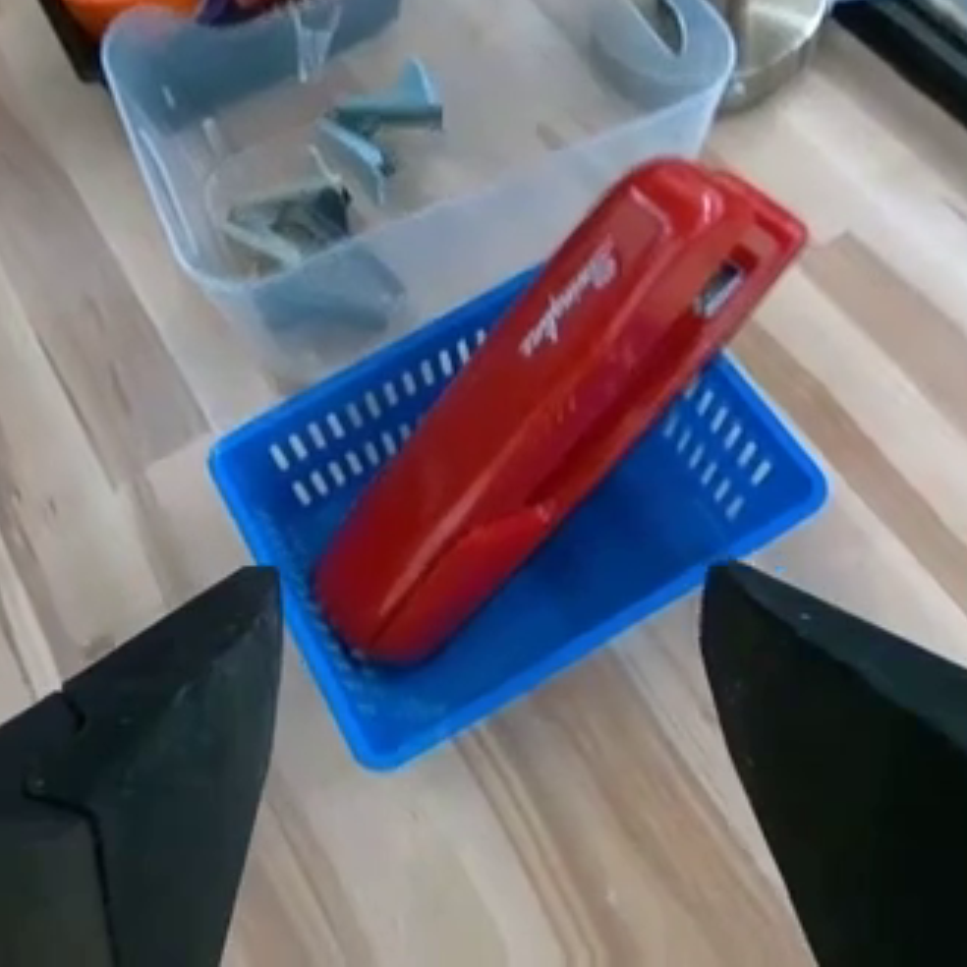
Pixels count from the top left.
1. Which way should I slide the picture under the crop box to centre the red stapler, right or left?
left
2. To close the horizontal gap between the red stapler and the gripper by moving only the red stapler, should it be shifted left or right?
left
